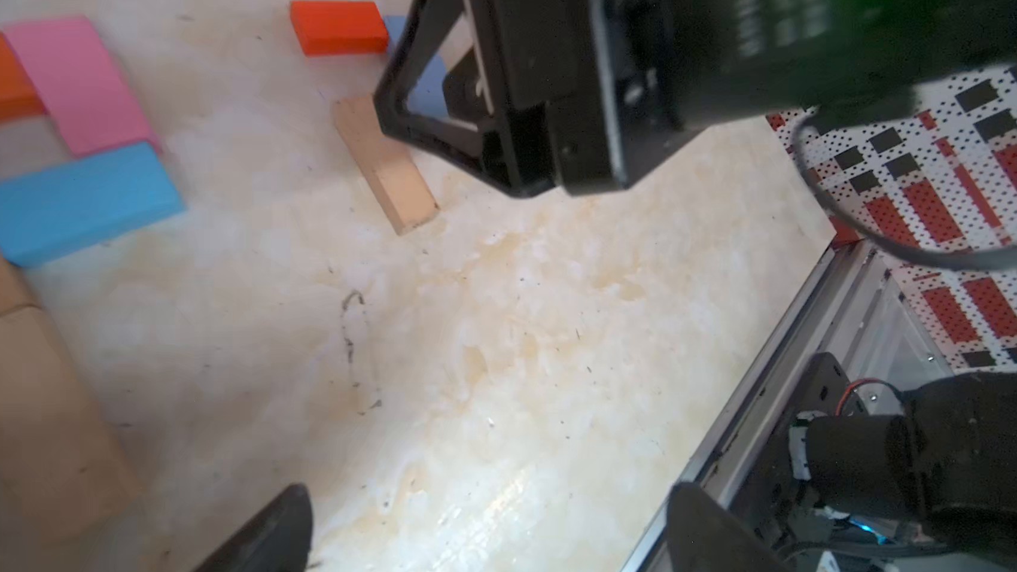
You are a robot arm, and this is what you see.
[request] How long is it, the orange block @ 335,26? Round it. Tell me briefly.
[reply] Around 5 cm long.
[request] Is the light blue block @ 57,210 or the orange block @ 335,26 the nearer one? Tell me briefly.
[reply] Looks like the light blue block.
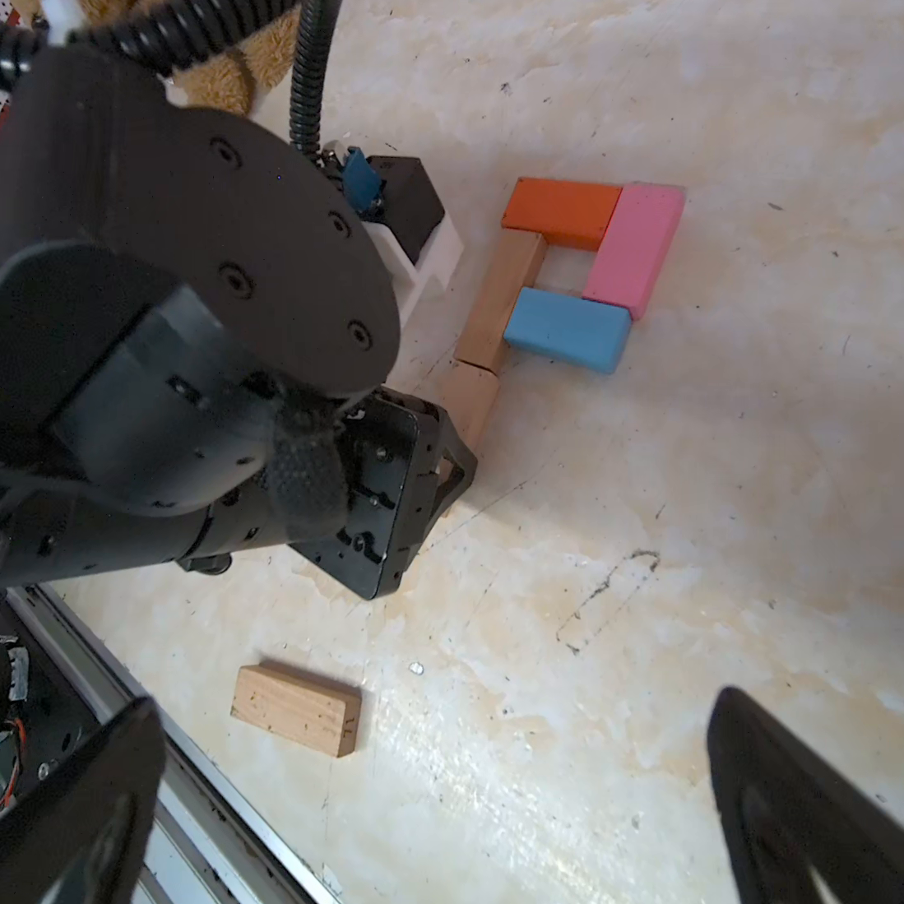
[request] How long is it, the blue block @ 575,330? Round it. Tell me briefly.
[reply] Around 6 cm long.
